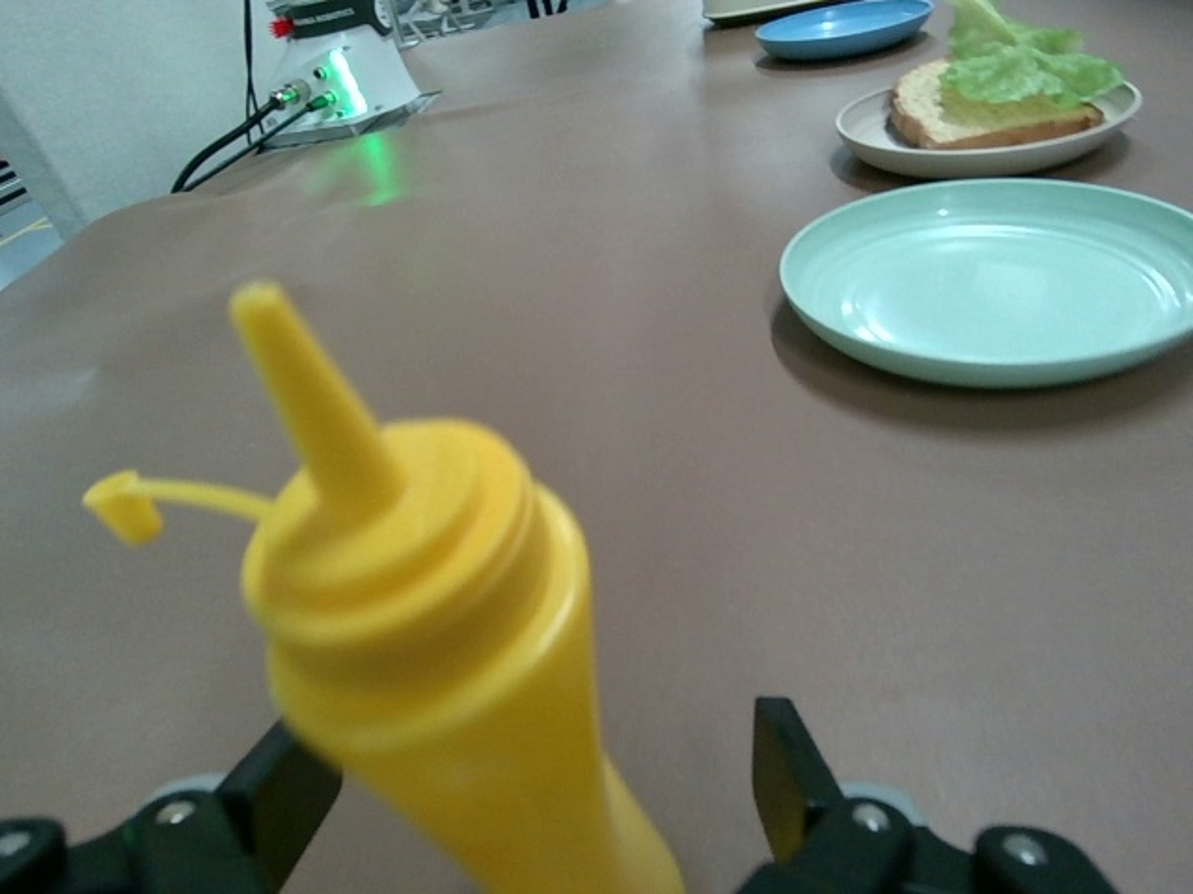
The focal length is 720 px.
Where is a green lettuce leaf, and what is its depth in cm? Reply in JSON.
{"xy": [1009, 60], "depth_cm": 51.4}
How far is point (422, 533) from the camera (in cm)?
7.9
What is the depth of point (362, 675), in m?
0.080
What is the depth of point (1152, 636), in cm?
21.5
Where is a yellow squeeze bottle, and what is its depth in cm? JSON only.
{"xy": [416, 576], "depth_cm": 7.7}
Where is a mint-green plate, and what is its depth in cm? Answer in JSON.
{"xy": [979, 284], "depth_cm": 37.2}
